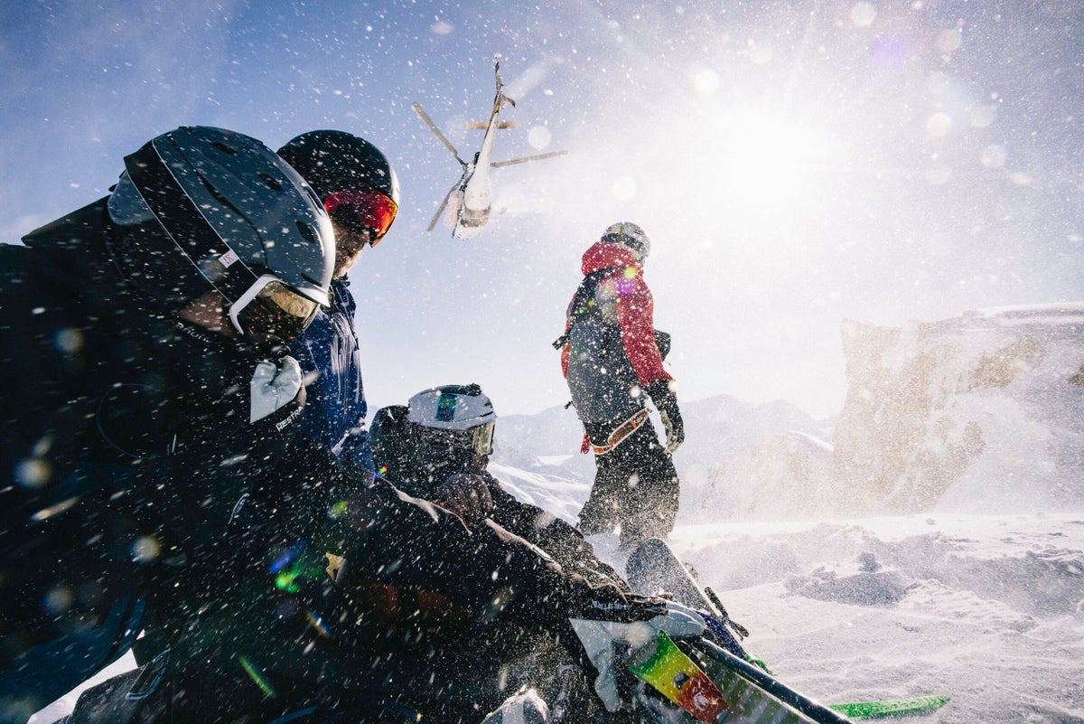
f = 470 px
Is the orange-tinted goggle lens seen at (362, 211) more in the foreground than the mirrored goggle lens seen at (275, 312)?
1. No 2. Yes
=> 1
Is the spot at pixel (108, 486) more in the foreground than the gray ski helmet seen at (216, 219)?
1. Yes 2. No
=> 1
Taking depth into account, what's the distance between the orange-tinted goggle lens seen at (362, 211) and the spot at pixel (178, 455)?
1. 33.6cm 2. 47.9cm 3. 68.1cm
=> 3
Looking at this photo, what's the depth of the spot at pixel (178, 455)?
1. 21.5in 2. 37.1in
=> 1
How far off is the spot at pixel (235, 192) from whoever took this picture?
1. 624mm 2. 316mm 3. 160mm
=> 1
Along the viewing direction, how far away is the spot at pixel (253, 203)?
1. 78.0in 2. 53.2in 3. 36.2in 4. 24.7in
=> 4
